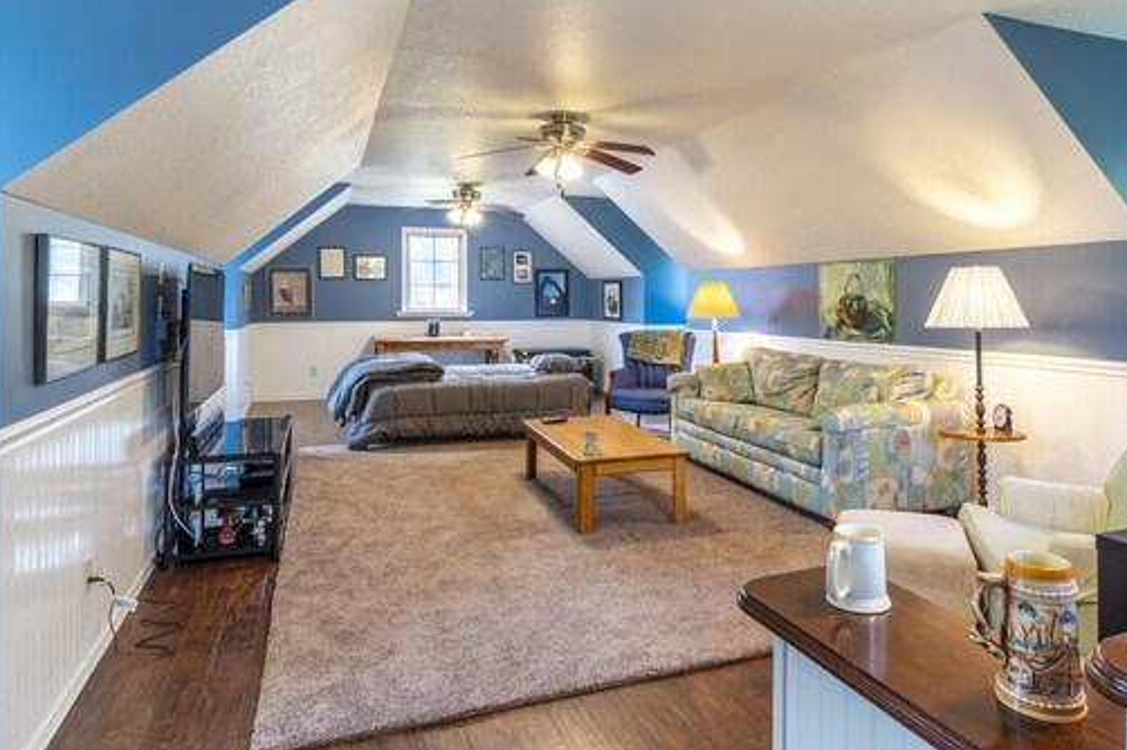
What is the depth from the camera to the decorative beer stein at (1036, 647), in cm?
82.1
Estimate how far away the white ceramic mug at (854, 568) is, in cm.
108.6
